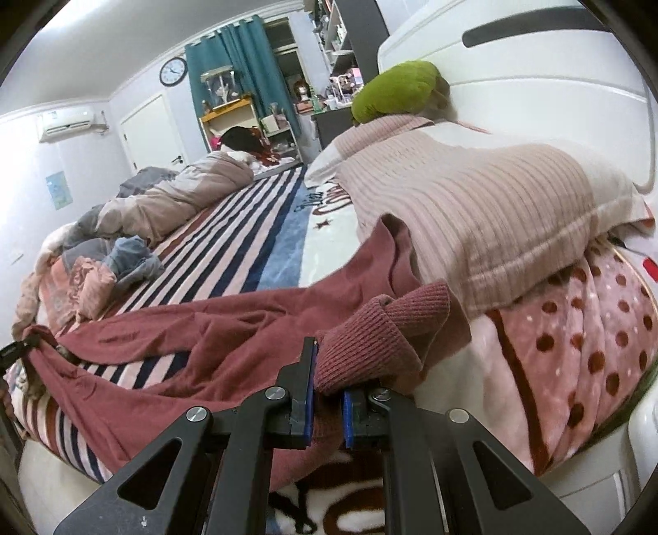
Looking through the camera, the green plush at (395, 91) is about 591 millimeters away.
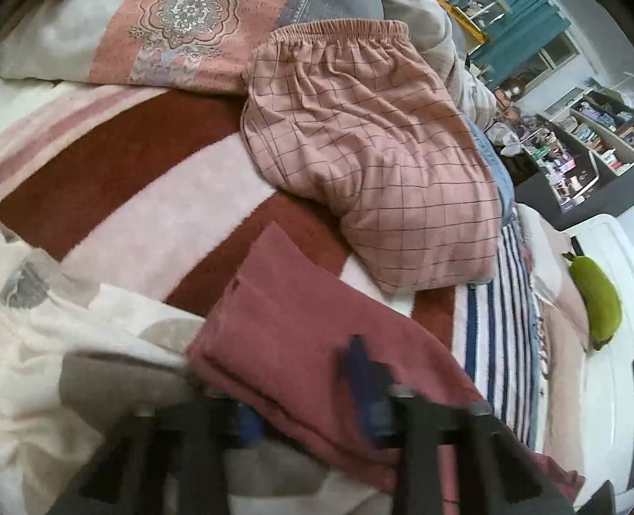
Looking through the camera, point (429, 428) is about 59 millimeters away.
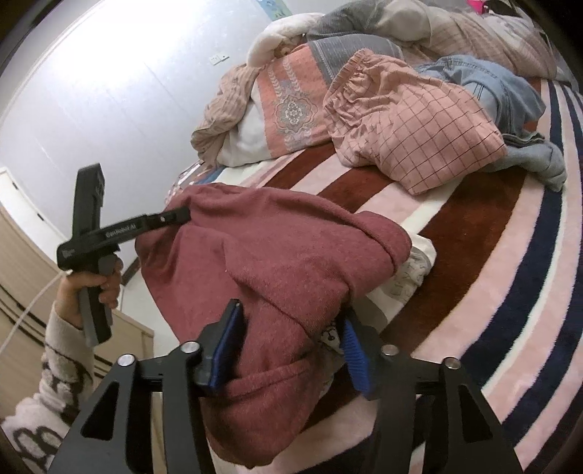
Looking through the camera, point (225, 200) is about 232 millimeters away.
